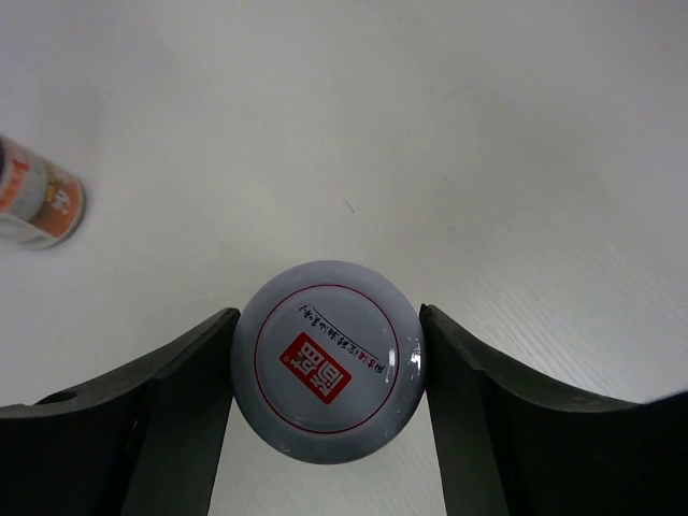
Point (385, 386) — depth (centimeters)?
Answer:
12.2 cm
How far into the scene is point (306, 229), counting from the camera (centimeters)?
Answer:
27.0 cm
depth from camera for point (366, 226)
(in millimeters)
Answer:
266 mm
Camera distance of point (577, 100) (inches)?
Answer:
10.5 in
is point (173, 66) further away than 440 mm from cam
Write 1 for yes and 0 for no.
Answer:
0
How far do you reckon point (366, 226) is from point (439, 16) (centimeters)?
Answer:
15.9 cm
